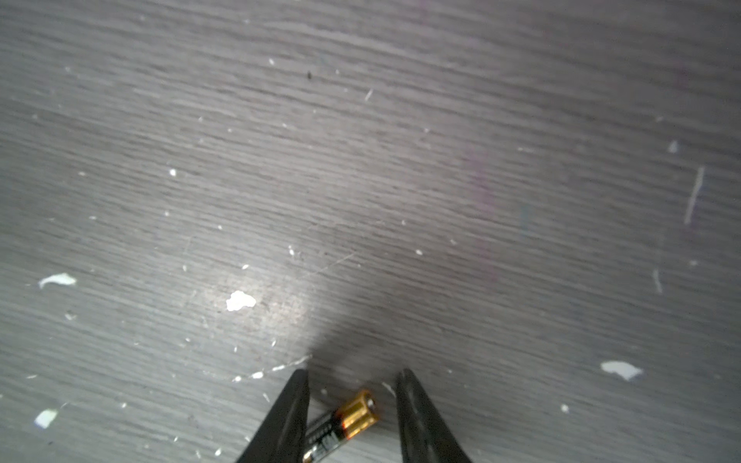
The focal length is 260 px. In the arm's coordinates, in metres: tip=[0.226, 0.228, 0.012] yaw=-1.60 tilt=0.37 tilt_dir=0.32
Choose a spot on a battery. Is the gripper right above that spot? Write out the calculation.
Battery: pixel (343, 423)
Where the gripper would land: (351, 375)
Offset right in the picture ≈ -0.003 m
Offset up in the picture ≈ -0.012 m
Picture right, in the arm's axes = (cos(yaw), sin(yaw)) = (cos(-1.60), sin(-1.60)) = (-0.029, -1.000)
Picture up, in the arm's axes = (-sin(yaw), cos(yaw)) = (1.000, -0.029)
Move = offset right * picture right + offset up * picture up = -0.003 * (-0.029, -1.000) + (-0.012) * (1.000, -0.029) = (-0.012, 0.003) m
New position = tip + move = (0.226, 0.228) + (-0.012, 0.003) = (0.214, 0.231) m
Length of the move = sqrt((-0.012)^2 + 0.003^2) = 0.012 m
Lined up (within 0.02 m)? 0.012 < 0.02, so yes
